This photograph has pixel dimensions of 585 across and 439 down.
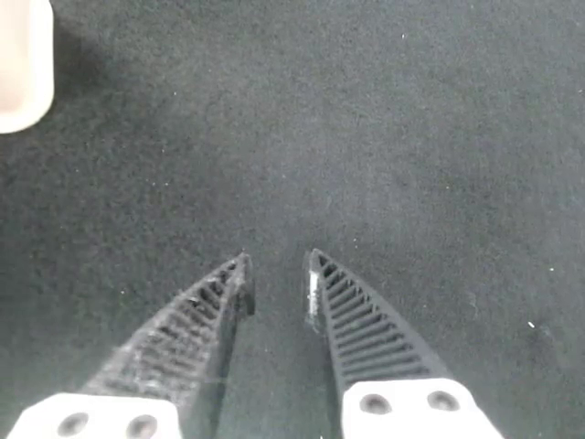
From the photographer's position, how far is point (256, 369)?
16.1 cm

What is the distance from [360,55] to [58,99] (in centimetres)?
13.7

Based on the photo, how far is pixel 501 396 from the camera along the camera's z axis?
0.176 metres

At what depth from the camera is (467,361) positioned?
0.580ft

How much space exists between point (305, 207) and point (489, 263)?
0.088 m

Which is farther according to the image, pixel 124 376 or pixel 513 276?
pixel 513 276

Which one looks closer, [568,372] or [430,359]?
[430,359]

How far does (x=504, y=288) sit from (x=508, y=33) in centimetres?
13.7

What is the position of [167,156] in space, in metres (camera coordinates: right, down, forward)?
(-0.050, -0.024, 0.175)

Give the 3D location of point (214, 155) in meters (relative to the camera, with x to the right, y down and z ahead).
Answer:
(-0.031, -0.025, 0.178)

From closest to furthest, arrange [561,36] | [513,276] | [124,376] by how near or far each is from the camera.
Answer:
[124,376]
[513,276]
[561,36]

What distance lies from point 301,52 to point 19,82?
0.390ft

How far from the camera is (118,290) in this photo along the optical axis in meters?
0.159

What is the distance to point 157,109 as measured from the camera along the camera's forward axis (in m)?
0.178

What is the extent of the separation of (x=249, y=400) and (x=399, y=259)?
8.5 centimetres

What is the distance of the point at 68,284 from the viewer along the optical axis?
0.513 feet

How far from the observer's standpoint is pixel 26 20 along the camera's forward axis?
5.99 inches

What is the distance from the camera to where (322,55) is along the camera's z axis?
0.200 meters

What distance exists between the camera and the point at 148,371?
0.295 ft

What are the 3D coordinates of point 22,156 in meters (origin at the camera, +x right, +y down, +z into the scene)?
(-0.104, -0.022, 0.164)

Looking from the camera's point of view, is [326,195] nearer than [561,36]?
Yes

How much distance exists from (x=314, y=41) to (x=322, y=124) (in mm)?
43

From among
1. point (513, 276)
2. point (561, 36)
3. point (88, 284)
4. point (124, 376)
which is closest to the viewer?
point (124, 376)
